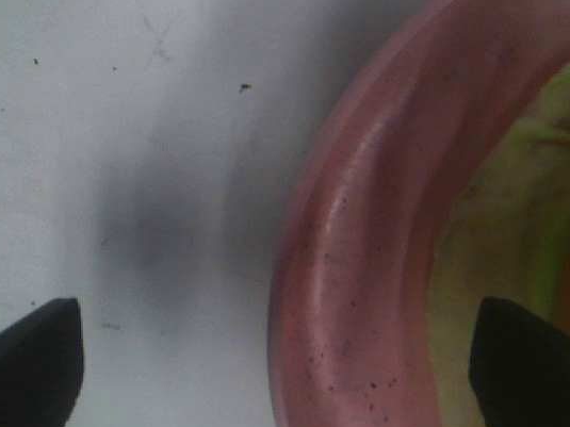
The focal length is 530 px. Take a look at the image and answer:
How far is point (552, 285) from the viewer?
14.1 centimetres

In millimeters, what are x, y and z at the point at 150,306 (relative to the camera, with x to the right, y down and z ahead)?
(-40, 28, 159)

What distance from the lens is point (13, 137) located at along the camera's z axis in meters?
0.142

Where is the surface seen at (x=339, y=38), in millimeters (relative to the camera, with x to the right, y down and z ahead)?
(15, -50, 150)

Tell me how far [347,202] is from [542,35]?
0.209 feet

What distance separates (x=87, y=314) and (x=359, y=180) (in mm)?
88

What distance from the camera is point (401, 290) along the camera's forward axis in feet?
0.490

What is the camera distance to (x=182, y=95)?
5.78 inches

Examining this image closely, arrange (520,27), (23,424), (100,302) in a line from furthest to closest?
(100,302)
(520,27)
(23,424)

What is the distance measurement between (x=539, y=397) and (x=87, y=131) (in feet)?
0.404

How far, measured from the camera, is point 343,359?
5.93 inches

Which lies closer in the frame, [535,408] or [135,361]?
[535,408]

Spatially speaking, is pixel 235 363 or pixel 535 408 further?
pixel 235 363

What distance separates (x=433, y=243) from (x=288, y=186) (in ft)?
0.145

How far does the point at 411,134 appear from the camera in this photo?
0.139 meters

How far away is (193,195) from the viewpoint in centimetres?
15.4

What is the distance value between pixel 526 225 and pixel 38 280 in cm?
13.6

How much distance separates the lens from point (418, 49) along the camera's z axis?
136mm

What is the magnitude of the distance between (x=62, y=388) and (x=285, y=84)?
95mm

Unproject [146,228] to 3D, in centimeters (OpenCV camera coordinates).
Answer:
(-4.0, 0.4, 15.4)

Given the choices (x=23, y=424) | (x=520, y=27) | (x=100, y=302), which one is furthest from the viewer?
(x=100, y=302)

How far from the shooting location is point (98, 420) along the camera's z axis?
0.541ft

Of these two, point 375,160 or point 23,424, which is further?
point 375,160
